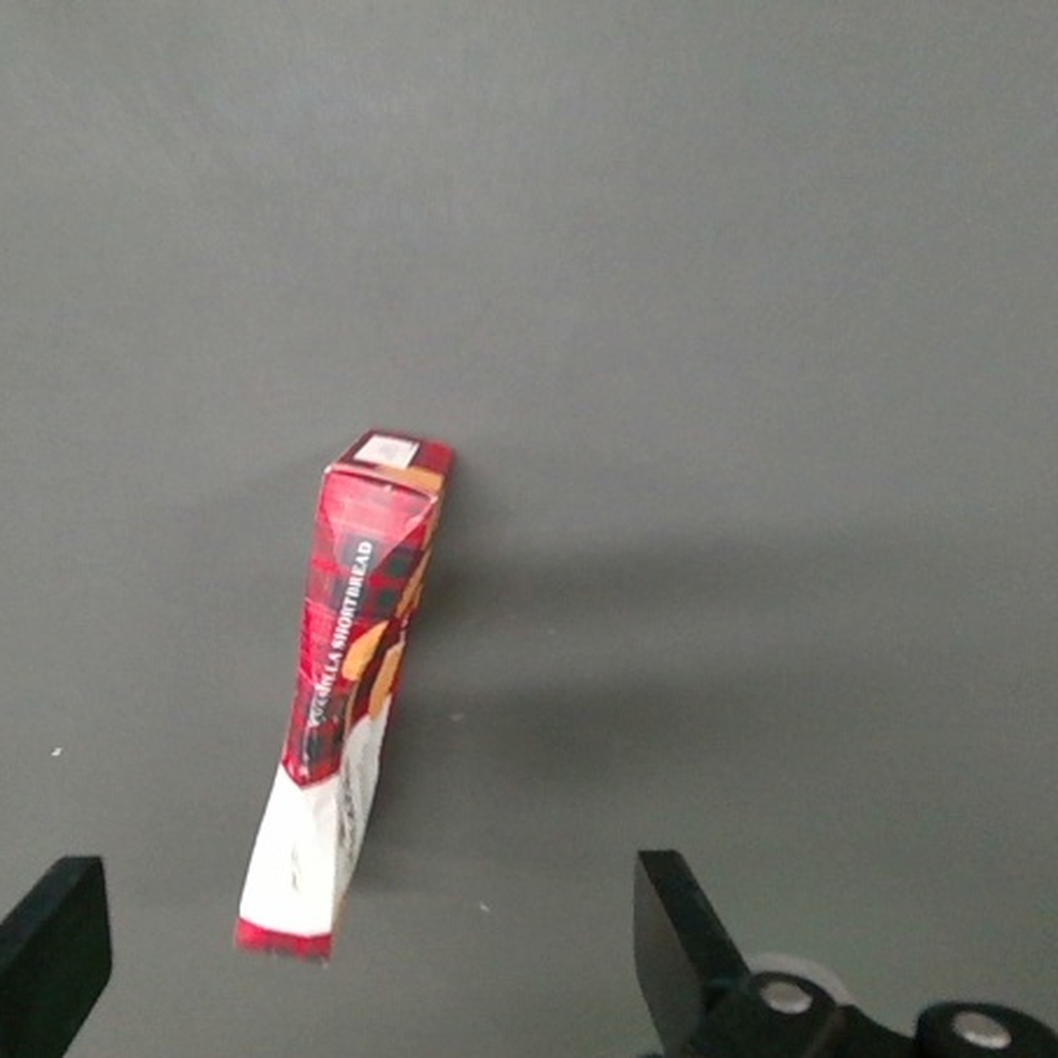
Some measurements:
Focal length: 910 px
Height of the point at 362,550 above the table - 10 cm
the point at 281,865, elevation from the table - 10 cm
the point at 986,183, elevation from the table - 0 cm
